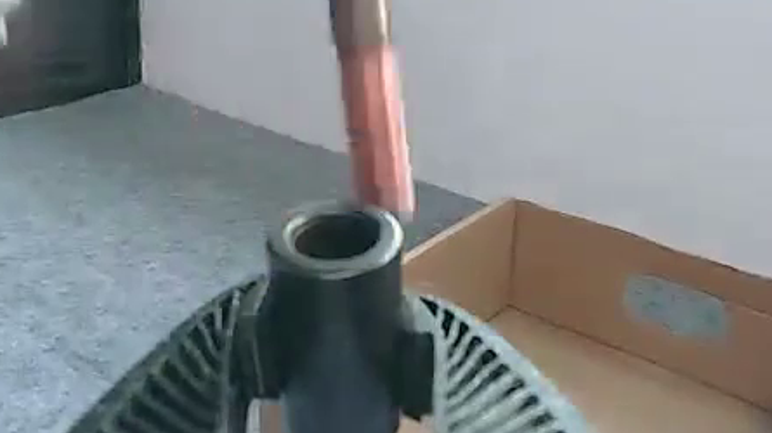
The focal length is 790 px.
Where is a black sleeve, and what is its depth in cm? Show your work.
Location: (335, 331)
Opposite edges: (260, 340), (415, 324)
Size in pixels = sqrt((415 - 260)^2 + (340 - 324)^2) = 156 px
Actual size ≈ 2.2 cm
Distance from the camera = focal length * actual size / size in pixels = 790 * 2.2 / 156 = 11.1 cm
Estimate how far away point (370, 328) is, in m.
0.107
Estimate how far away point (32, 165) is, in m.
0.590
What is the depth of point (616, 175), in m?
0.494
